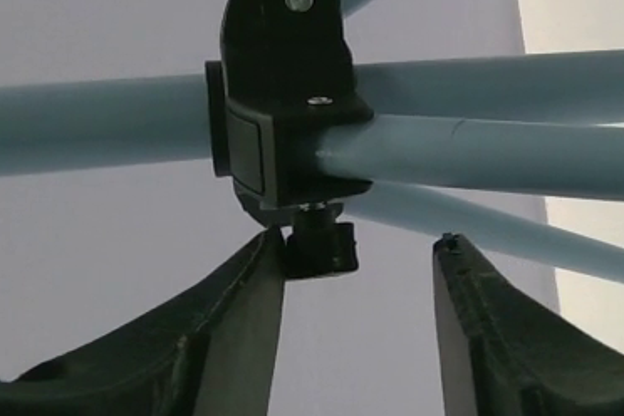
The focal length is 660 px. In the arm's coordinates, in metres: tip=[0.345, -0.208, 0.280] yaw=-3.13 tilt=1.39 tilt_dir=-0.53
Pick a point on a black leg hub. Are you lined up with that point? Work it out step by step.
Black leg hub: at (279, 103)
Where the gripper would land if lowered vertically: (363, 251)
Error right in the picture ≈ -0.008 m
Error up in the picture ≈ 0.034 m
Picture right, in the arm's axes = (cos(yaw), sin(yaw)) = (cos(-3.13), sin(-3.13)) = (-1.000, -0.012)
Picture up, in the arm's axes = (-sin(yaw), cos(yaw)) = (0.012, -1.000)
Move = error right · picture right + error up · picture up = -0.008 · (-1.000, -0.012) + 0.034 · (0.012, -1.000) = (0.008, -0.034) m
Goal = tip + move = (0.345, -0.208) + (0.008, -0.034) = (0.353, -0.242) m
Distance to move = √(0.008² + (-0.034)²) = 0.035 m
Lined up (within 0.02 m)? 0.035 ≥ 0.02, so no
